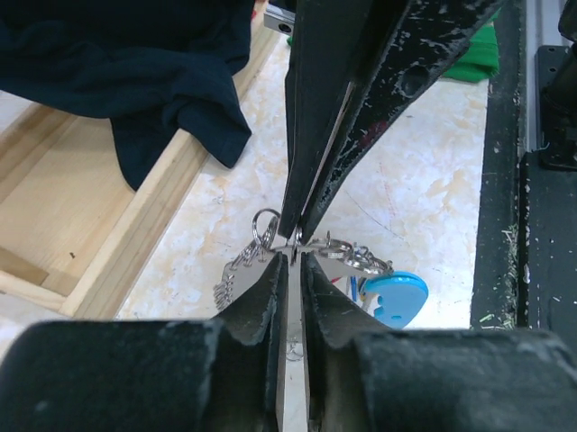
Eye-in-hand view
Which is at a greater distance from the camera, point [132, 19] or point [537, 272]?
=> Point [132, 19].
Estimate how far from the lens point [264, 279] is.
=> 11.3 centimeters.
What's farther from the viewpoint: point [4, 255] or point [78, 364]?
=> Point [4, 255].
